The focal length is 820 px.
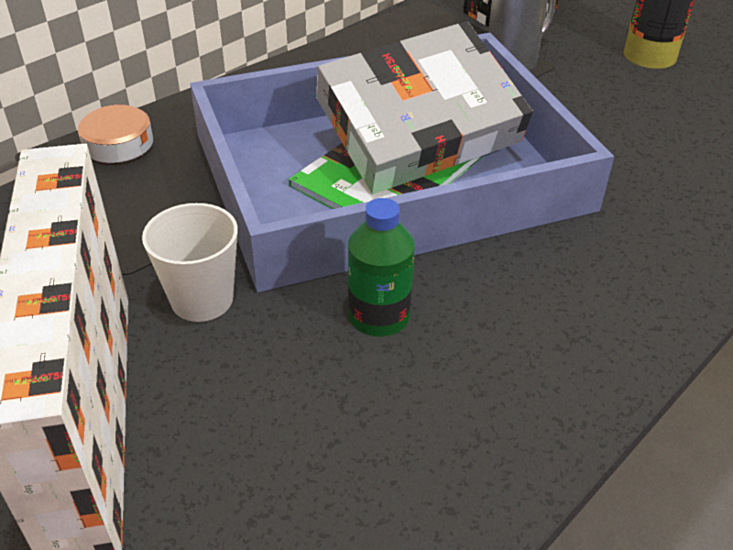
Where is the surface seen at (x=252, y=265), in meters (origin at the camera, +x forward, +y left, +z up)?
(0.814, 0.114, 0.010)

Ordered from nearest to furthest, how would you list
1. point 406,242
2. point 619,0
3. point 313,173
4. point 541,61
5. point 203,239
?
point 406,242, point 203,239, point 313,173, point 541,61, point 619,0

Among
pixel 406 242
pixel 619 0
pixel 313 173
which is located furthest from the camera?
pixel 619 0

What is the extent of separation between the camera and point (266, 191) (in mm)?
944

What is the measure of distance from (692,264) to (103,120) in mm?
699

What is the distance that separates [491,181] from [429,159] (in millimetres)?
99

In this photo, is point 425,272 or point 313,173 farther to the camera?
point 313,173

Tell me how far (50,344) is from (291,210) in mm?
428

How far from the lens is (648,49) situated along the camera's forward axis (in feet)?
3.797

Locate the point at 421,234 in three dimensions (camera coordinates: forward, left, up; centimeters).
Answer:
(85.3, -5.7, 4.3)

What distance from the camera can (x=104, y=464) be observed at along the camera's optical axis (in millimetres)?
598

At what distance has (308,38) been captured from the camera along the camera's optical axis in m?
1.578

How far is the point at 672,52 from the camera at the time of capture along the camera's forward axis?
116.0 centimetres

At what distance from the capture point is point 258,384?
0.742 meters

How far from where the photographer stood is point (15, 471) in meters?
0.513

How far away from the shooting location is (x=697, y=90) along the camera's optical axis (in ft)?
3.704

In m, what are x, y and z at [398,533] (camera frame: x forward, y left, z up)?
(0.636, -0.025, -0.201)

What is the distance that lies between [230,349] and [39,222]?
0.225 meters

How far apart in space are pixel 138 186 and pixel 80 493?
0.487 m

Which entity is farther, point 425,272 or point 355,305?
point 425,272

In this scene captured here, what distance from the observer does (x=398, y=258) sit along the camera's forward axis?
0.725m

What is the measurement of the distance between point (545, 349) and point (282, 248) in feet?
0.890
